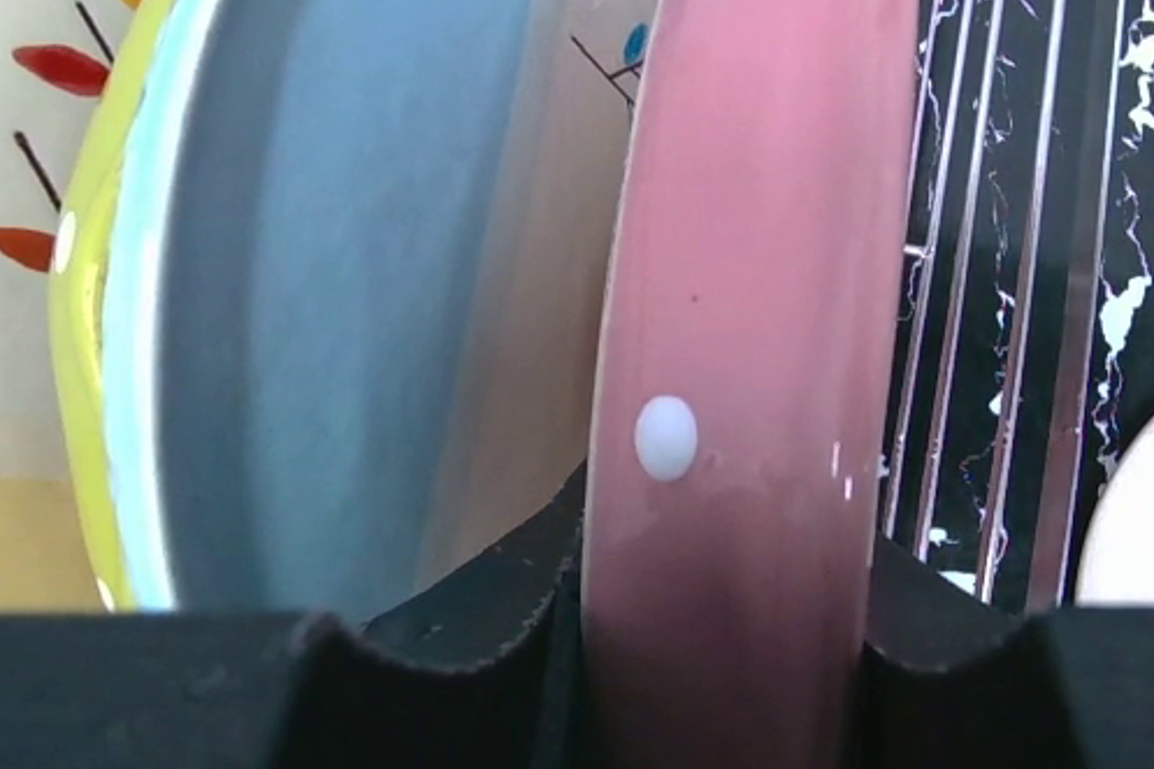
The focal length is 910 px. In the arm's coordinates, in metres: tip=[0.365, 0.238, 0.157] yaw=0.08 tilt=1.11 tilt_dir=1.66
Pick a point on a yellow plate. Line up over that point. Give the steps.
Yellow plate: pixel (89, 379)
Where the gripper would land: (695, 460)
Offset right in the image ≈ -0.069 m
Offset up in the image ≈ 0.005 m
Image right, in the arm's axes = (cos(yaw), sin(yaw)) = (cos(0.08), sin(0.08)) = (0.997, 0.080)
Image up, in the arm's axes = (-sin(yaw), cos(yaw)) = (-0.080, 0.997)
Move = offset right × image right + offset up × image up = -0.069 × (0.997, 0.080) + 0.005 × (-0.080, 0.997) = (-0.069, -0.001) m
Goal = tip + move = (0.365, 0.238) + (-0.069, -0.001) = (0.296, 0.237) m
Length of the move = √((-0.069)² + (-0.001)²) = 0.069 m
Lined up before moving (within 0.02 m)? 0.069 ≥ 0.02, so no
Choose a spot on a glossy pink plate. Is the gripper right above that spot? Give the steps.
Glossy pink plate: pixel (755, 240)
Where the gripper would land: (695, 460)
Offset right in the image ≈ 0.007 m
Offset up in the image ≈ 0.010 m
Image right, in the arm's axes = (cos(yaw), sin(yaw)) = (cos(0.08), sin(0.08)) = (0.997, 0.080)
Image up, in the arm's axes = (-sin(yaw), cos(yaw)) = (-0.080, 0.997)
Move = offset right × image right + offset up × image up = 0.007 × (0.997, 0.080) + 0.010 × (-0.080, 0.997) = (0.006, 0.011) m
Goal = tip + move = (0.365, 0.238) + (0.006, 0.011) = (0.371, 0.249) m
Length of the move = √(0.006² + 0.011²) = 0.013 m
Lined up (within 0.02 m)? 0.013 < 0.02, so yes
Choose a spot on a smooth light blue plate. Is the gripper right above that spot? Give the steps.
Smooth light blue plate: pixel (349, 240)
Where the gripper would land: (695, 460)
Offset right in the image ≈ -0.045 m
Offset up in the image ≈ 0.026 m
Image right, in the arm's axes = (cos(yaw), sin(yaw)) = (cos(0.08), sin(0.08)) = (0.997, 0.080)
Image up, in the arm's axes = (-sin(yaw), cos(yaw)) = (-0.080, 0.997)
Move = offset right × image right + offset up × image up = -0.045 × (0.997, 0.080) + 0.026 × (-0.080, 0.997) = (-0.047, 0.022) m
Goal = tip + move = (0.365, 0.238) + (-0.047, 0.022) = (0.318, 0.260) m
Length of the move = √((-0.047)² + 0.022²) = 0.052 m
Lined up (within 0.02 m)? 0.052 ≥ 0.02, so no
